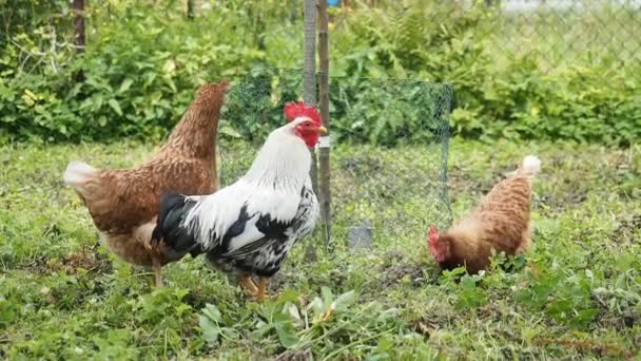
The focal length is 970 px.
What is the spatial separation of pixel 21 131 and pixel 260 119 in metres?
4.01

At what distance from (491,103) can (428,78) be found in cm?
67

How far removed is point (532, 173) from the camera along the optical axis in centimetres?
606

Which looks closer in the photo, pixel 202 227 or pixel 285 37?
pixel 202 227

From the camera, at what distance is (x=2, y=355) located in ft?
13.4

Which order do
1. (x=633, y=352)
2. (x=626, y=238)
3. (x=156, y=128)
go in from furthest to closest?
(x=156, y=128) > (x=626, y=238) > (x=633, y=352)

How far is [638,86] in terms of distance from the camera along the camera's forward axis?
371 inches

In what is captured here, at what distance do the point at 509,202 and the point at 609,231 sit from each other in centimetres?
90

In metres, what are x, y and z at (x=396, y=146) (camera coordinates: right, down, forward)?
(0.54, -0.24, 6.79)

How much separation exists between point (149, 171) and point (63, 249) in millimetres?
1033

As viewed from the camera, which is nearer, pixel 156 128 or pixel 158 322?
pixel 158 322

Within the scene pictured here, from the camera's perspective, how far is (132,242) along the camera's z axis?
489 centimetres

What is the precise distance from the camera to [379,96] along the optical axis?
22.3 feet

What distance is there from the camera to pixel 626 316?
4.33m

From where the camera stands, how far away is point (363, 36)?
10039 millimetres

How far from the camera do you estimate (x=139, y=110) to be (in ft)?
30.5

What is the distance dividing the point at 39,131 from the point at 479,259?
5.34 metres

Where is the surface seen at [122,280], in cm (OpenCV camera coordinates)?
(-104, 53, 510)

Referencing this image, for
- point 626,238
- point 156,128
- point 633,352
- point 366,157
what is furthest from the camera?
point 156,128

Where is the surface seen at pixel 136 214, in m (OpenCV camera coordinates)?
(-0.93, 0.17, 4.86)

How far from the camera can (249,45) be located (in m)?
10.1

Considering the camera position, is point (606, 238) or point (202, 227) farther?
point (606, 238)

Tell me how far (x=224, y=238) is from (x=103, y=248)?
4.39 feet
